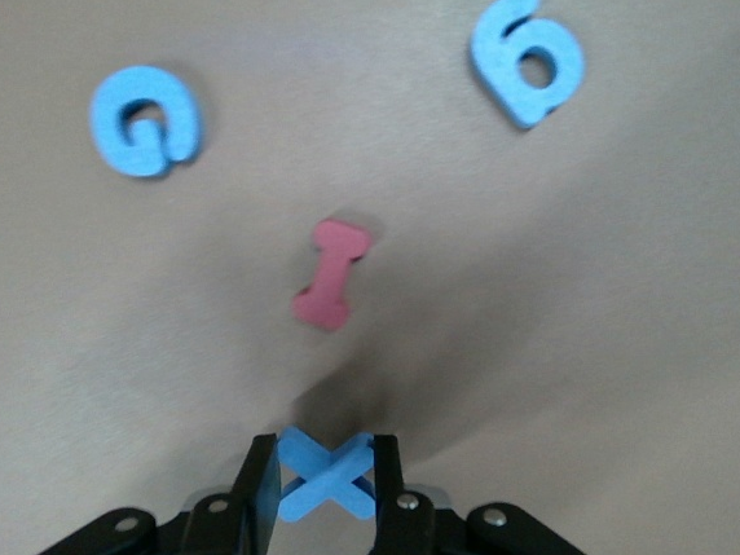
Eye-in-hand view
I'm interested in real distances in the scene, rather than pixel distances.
pixel (x=272, y=331)–pixel (x=560, y=449) distance: 101 millimetres
pixel (x=497, y=490) to pixel (x=349, y=427) dist: 54 millimetres
pixel (x=38, y=96) camera distance: 153 millimetres
depth at pixel (x=560, y=449): 163 millimetres
point-to-point distance pixel (x=38, y=96)–pixel (x=131, y=228): 49 millimetres
pixel (x=417, y=78) distance from lens: 146 millimetres
